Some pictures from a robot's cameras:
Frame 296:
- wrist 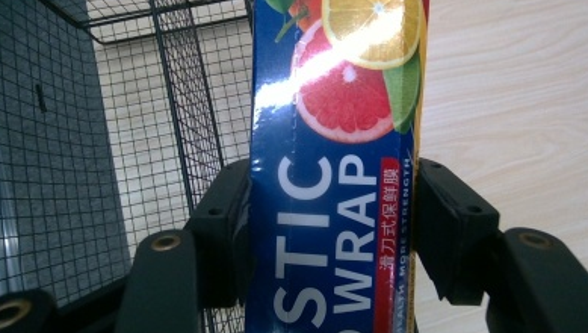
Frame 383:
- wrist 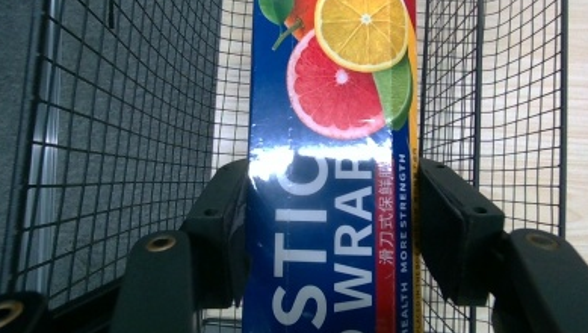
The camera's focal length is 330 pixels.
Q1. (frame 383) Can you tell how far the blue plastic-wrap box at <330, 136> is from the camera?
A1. approx. 88 millimetres

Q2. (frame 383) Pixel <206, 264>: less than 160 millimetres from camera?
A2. yes

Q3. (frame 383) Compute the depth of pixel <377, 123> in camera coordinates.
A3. approx. 88 millimetres

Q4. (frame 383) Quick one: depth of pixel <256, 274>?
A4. approx. 87 millimetres

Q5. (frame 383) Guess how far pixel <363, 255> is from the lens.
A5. approx. 85 millimetres

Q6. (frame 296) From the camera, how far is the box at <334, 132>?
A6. approx. 84 millimetres

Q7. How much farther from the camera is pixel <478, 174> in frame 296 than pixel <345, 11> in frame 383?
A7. 280 millimetres

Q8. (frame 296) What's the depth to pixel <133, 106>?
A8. approx. 378 millimetres

